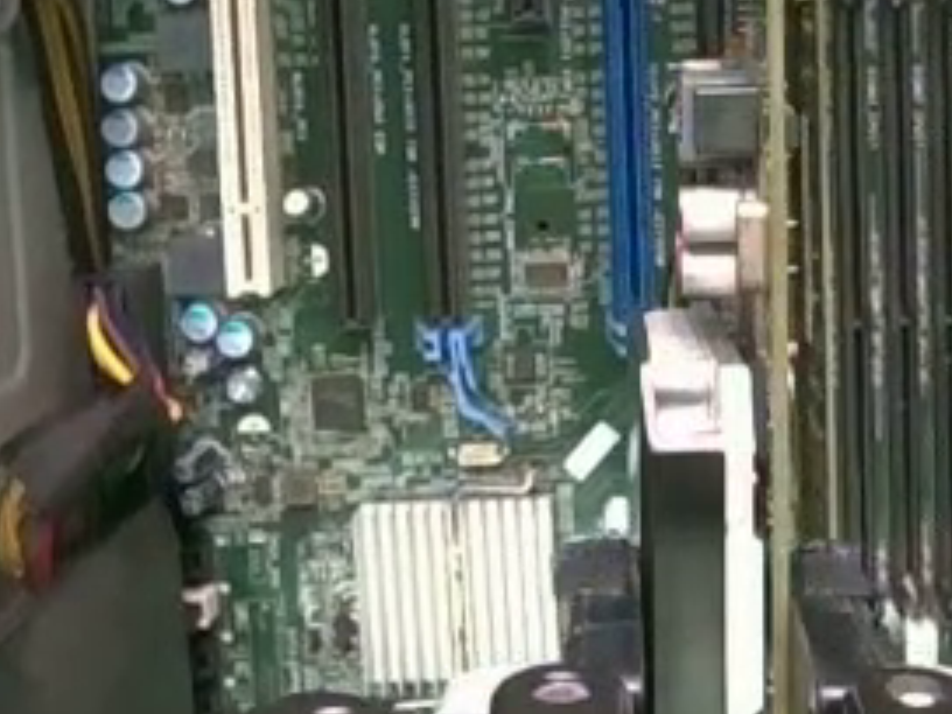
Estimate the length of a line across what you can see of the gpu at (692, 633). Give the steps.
Real size ≈ 1.1 cm
Edge pixels: (649, 633), (764, 633)
Apparent size = 764 - 649 = 115 px
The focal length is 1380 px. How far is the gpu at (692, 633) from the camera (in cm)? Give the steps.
Depth = focal length * real size / apparent size = 1380 * 1.1 / 115 = 13.2 cm
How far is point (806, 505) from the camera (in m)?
0.308
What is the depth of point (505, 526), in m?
0.307
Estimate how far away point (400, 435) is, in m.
0.308
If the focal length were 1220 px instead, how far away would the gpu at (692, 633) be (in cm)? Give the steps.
Depth = focal length * real size / apparent size = 1220 * 1.1 / 115 = 11.7 cm
